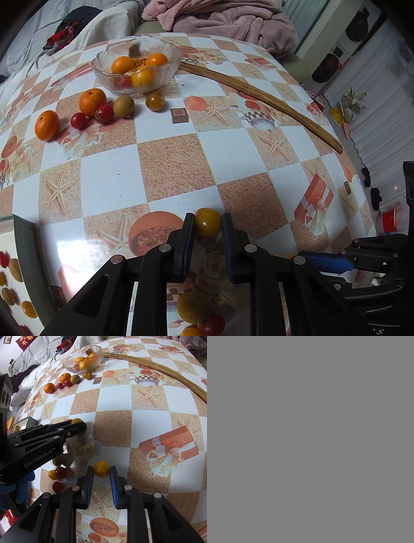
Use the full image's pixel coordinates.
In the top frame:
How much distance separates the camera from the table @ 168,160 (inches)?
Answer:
6.0 in.
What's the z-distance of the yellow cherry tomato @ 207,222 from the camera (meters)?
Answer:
0.115 m.
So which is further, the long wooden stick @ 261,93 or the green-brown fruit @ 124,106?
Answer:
The long wooden stick.
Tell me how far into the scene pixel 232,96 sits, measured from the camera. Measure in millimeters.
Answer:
218 mm.
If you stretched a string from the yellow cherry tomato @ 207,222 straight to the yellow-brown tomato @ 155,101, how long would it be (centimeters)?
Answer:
13.9 cm.
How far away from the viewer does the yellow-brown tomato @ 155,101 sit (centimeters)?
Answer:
15.8 cm.
